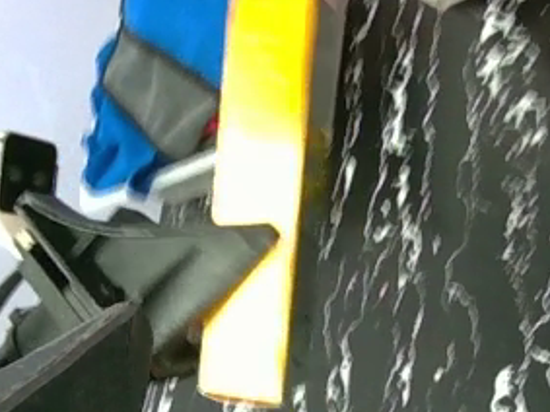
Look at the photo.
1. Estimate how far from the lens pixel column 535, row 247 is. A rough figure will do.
Roughly 19 in from the viewpoint.
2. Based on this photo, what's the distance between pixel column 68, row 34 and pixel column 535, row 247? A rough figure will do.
The distance is about 27 in.
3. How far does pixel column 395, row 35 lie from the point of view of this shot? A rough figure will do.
Around 26 in.
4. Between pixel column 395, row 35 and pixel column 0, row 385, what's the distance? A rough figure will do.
About 24 in, straight-line.
